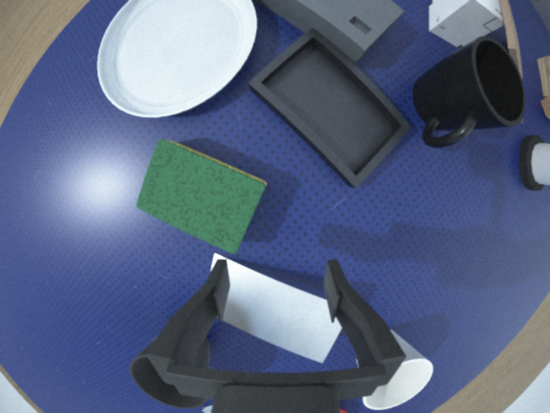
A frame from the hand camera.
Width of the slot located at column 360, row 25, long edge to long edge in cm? 1.1
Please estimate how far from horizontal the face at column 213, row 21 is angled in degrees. 0
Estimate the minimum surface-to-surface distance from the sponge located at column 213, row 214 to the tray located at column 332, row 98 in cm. 5.5
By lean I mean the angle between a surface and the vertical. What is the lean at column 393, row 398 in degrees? 10
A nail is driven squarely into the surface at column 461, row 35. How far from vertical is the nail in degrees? 90
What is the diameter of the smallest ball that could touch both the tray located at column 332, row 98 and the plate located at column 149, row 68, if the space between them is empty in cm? 1.5
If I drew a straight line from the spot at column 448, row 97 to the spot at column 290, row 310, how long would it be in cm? 25.1
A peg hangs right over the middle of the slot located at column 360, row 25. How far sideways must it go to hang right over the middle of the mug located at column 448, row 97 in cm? 12.2
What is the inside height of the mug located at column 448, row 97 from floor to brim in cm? 10.0
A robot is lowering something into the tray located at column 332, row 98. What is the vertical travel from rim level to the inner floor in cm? 1.6
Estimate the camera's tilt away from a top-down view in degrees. 9
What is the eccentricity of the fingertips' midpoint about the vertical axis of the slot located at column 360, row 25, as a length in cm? 21.8
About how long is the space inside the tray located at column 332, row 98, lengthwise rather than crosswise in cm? 12.1
